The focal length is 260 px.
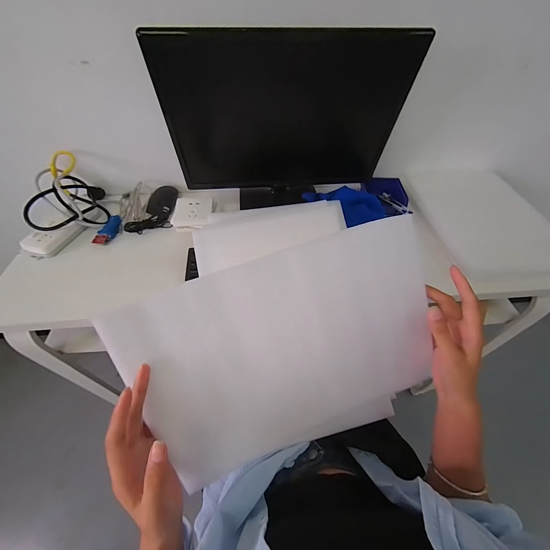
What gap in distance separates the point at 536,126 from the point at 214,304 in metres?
1.32

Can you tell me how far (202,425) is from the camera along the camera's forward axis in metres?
0.31

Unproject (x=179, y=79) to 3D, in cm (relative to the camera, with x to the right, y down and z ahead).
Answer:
(-18.7, -38.2, 51.7)

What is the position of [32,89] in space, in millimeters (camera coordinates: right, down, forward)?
(-557, -425, 606)

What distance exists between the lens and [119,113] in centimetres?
65.4

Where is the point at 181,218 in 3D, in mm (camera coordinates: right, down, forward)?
(-215, -131, 606)

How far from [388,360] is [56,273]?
65.5cm

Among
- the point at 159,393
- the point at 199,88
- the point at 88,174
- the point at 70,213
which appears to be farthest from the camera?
the point at 88,174

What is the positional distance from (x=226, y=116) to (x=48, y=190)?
0.43 metres

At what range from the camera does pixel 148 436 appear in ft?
0.98

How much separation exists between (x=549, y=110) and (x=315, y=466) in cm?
130.5

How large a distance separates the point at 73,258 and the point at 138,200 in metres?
0.21

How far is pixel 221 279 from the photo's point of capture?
0.990 feet

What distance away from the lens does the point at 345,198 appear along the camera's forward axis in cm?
64.9

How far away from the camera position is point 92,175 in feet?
2.25

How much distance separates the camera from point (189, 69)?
51.3 cm

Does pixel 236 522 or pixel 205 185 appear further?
pixel 205 185

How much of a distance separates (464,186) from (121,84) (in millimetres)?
1031

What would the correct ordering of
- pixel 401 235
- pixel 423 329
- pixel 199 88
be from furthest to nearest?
pixel 199 88 → pixel 423 329 → pixel 401 235

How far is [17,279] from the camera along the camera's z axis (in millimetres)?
529

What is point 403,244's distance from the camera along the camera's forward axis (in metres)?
0.33

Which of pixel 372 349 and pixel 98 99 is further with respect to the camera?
pixel 98 99

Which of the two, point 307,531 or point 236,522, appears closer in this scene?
point 236,522
